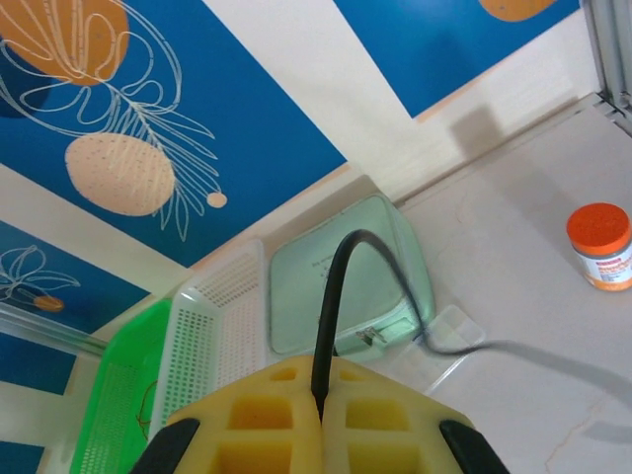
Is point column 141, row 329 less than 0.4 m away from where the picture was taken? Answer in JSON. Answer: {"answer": false}
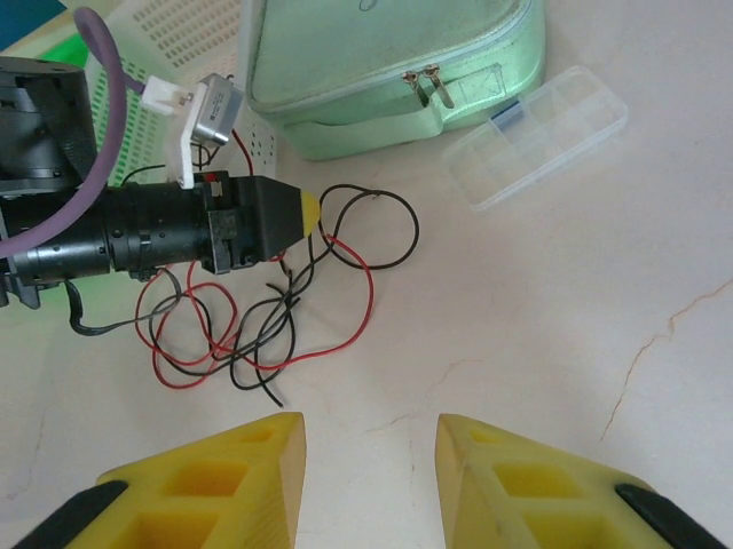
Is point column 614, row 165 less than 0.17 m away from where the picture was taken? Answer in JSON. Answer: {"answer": false}
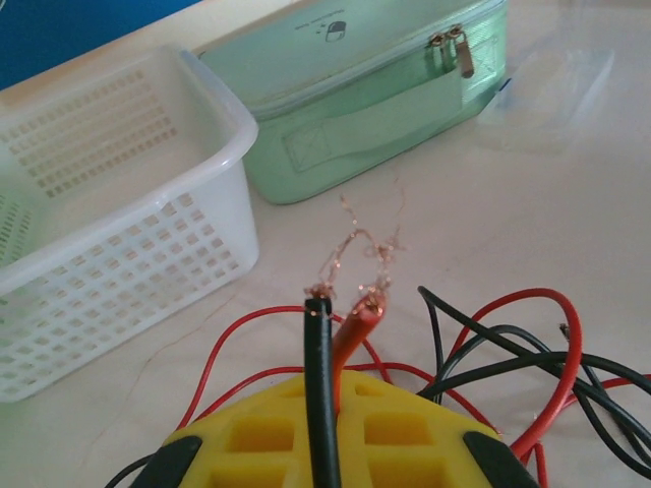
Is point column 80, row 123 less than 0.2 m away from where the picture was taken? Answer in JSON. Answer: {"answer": false}
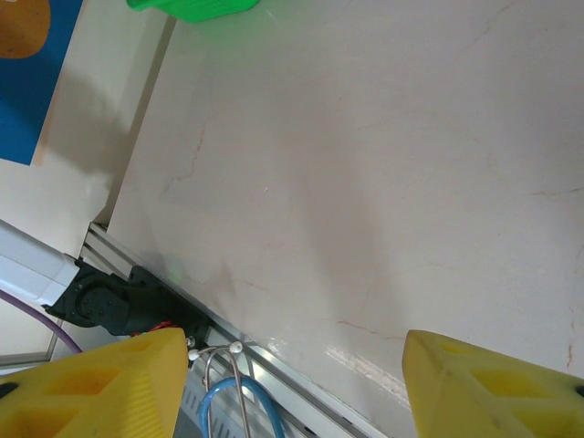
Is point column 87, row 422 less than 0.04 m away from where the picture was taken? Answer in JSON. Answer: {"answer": false}
